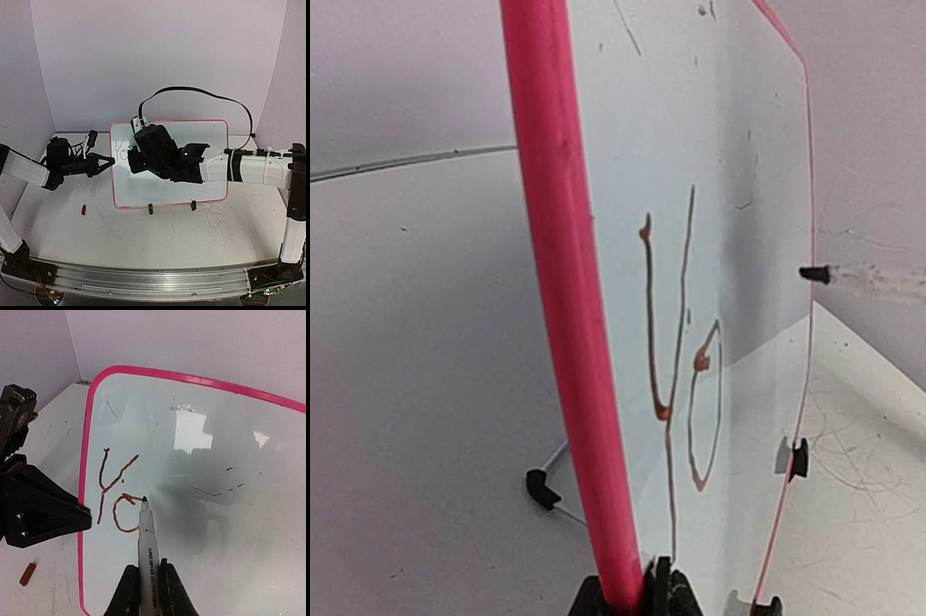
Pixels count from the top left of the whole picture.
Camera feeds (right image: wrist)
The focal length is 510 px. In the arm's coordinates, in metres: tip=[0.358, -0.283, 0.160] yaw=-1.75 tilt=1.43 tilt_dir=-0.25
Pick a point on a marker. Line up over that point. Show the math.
Marker: pixel (893, 285)
Going straight down, the gripper lands at: (640, 590)
Error right in the image ~ 0.037 m
Error up in the image ~ 0.052 m
Image right, in the arm's axes = (cos(yaw), sin(yaw)) = (cos(-1.75), sin(-1.75)) = (-0.178, -0.984)
Image up, in the arm's axes = (-sin(yaw), cos(yaw)) = (0.984, -0.178)
Move = error right * image right + error up * image up = 0.037 * (-0.178, -0.984) + 0.052 * (0.984, -0.178) = (0.045, -0.046) m
Target = tip + move = (0.358, -0.283) + (0.045, -0.046) = (0.403, -0.329) m
Distance to move = sqrt(0.045**2 + (-0.046)**2) = 0.064 m
Already lined up (within 0.02 m)? 0.064 >= 0.02, so no
